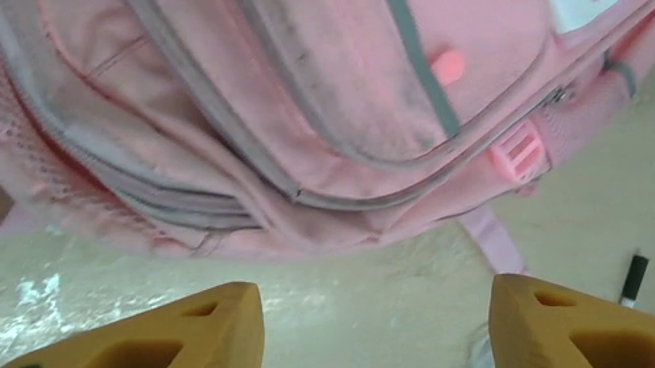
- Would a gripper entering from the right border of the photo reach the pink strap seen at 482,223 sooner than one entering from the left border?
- yes
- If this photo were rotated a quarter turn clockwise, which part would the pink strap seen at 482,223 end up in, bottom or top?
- bottom
